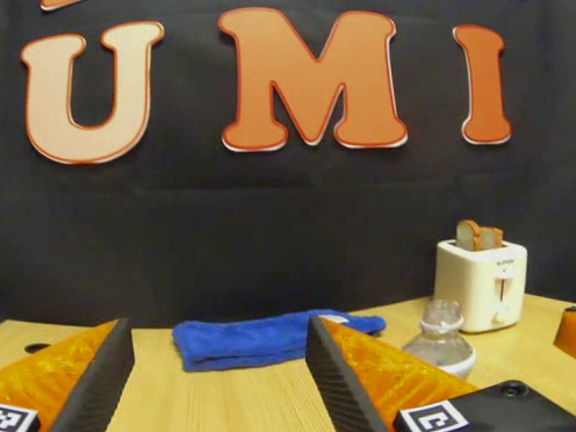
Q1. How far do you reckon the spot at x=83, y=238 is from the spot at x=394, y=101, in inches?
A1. Approx. 27.4 inches

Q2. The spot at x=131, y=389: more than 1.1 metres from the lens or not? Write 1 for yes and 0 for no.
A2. 0

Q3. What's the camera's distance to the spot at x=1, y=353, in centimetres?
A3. Approx. 47.4 centimetres

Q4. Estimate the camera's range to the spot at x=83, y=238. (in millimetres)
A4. Approx. 662 millimetres

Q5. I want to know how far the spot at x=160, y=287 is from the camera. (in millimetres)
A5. Approx. 698 millimetres

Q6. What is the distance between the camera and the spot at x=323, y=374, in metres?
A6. Approx. 0.129 metres

